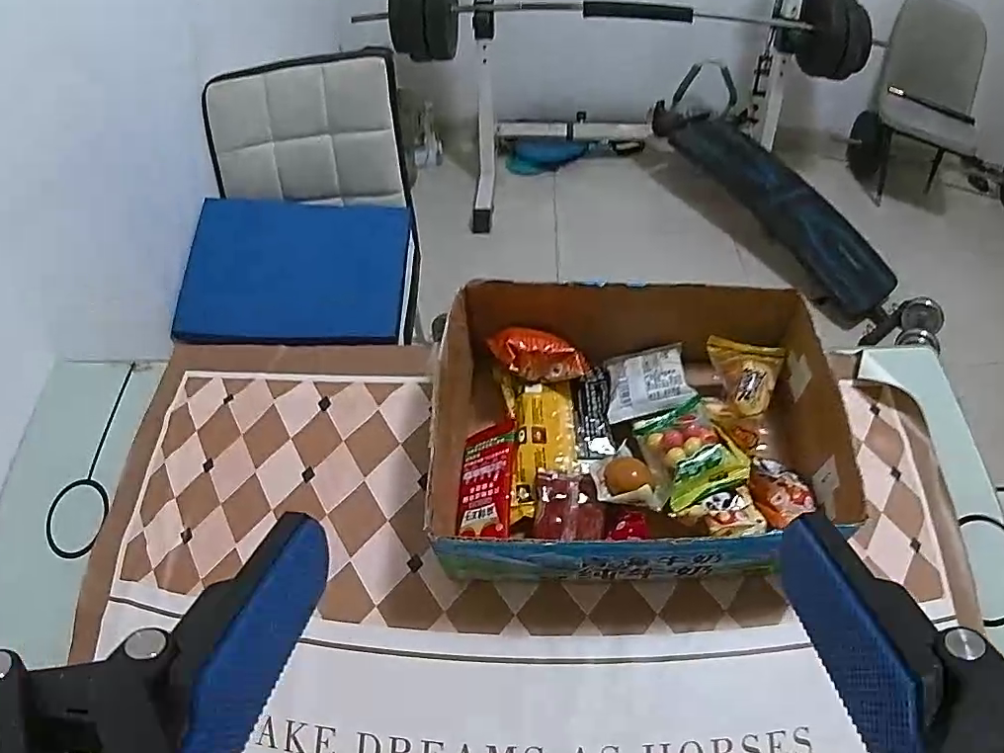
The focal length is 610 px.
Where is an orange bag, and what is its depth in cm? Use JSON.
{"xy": [538, 353], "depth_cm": 54.5}
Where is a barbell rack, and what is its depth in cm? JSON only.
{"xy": [607, 12], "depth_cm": 162.4}
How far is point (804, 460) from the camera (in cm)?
53.2
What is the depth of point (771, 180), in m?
1.839
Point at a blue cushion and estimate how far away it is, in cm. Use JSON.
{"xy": [295, 272], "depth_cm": 102.0}
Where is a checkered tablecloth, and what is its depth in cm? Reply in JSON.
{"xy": [310, 455], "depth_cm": 56.4}
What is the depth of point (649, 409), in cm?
54.9
